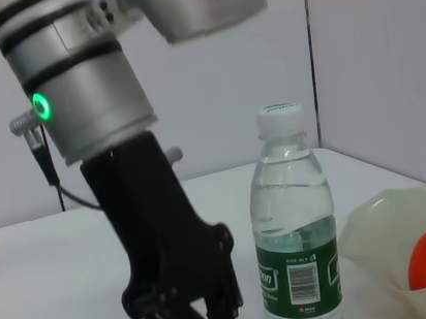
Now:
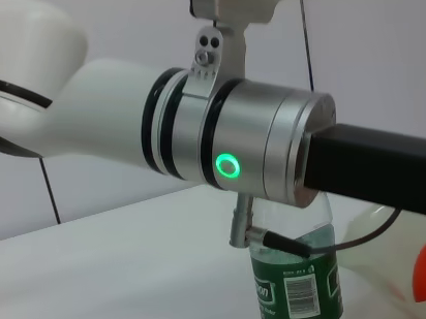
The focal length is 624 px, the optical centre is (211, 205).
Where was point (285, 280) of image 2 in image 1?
[288, 267]
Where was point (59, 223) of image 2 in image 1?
[64, 211]
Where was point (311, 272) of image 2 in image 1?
[313, 260]
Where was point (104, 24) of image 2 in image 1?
hidden
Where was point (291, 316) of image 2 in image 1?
[292, 302]
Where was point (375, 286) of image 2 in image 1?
[373, 275]
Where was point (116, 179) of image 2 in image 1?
hidden
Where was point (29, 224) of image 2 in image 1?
[35, 211]
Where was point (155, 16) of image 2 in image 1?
hidden
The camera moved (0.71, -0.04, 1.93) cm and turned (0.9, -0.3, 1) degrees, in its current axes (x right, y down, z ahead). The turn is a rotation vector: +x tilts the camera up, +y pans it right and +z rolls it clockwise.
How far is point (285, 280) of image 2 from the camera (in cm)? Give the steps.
In image 1: (288, 267)
Lens distortion: small
With the camera's turn undone = (288, 267) rotated by (-0.9, 0.3, -1) degrees = (293, 276)
Parallax in x = 293 − 285 = 8 px, too small to triangulate
Depth ≈ 41.5 cm
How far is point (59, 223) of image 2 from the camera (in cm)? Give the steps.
In image 1: (64, 211)
Lens distortion: small
With the camera's turn undone = (64, 211) rotated by (-0.9, 0.3, -1) degrees = (68, 223)
Parallax in x = 68 − 59 = 9 px, too small to triangulate
Depth ≈ 85.9 cm
